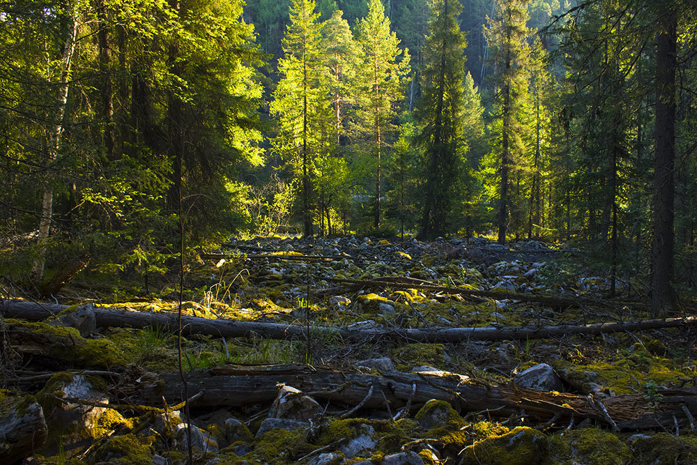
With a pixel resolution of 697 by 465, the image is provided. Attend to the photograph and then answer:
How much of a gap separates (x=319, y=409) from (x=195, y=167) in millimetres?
7767

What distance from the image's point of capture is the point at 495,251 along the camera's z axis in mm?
15578

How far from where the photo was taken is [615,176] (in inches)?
334

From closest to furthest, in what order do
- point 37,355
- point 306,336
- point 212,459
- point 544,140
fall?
1. point 212,459
2. point 37,355
3. point 306,336
4. point 544,140

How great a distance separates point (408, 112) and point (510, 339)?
41.6m

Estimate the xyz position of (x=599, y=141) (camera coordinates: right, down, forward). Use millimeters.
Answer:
(5367, -1956, 8375)

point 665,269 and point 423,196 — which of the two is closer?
point 665,269

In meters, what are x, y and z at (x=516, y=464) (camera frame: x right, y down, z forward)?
(0.97, 1.33, 2.24)

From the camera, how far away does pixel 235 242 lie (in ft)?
57.5

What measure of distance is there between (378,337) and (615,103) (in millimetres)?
5734

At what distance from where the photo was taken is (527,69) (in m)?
22.2

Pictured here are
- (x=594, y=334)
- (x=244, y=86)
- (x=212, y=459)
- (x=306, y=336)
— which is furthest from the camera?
(x=244, y=86)

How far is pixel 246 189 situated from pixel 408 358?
530 inches

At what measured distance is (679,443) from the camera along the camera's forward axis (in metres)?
2.16

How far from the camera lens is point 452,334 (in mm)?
5121

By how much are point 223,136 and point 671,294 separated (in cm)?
975

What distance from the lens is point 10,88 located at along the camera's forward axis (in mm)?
5230

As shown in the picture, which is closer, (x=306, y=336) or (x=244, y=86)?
(x=306, y=336)

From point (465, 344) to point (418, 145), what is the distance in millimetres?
21807

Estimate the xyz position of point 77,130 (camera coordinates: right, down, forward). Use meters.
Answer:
(-4.10, -1.54, 5.92)

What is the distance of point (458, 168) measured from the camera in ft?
81.4

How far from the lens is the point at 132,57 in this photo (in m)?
8.16
